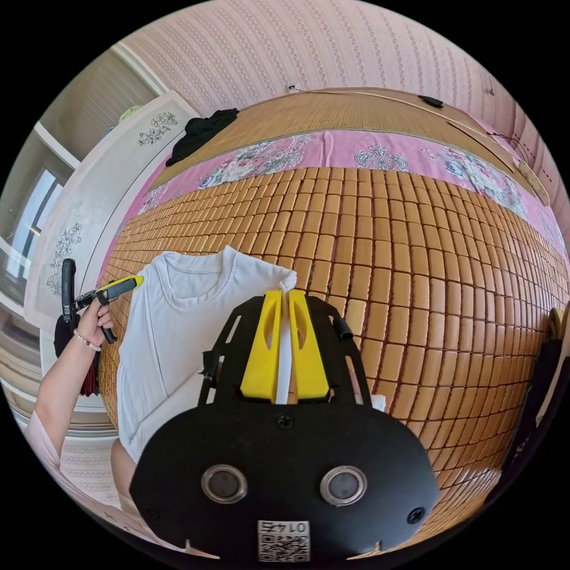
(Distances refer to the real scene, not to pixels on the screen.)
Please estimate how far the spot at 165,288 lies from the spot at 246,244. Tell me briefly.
About 17.6 centimetres.
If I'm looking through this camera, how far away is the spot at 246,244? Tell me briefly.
Estimated at 22.7 centimetres.
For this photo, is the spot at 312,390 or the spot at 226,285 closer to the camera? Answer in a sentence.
The spot at 312,390 is nearer.
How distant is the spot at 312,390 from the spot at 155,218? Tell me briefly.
Looks like 63.1 centimetres.
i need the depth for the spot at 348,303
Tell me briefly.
16.2 centimetres from the camera.
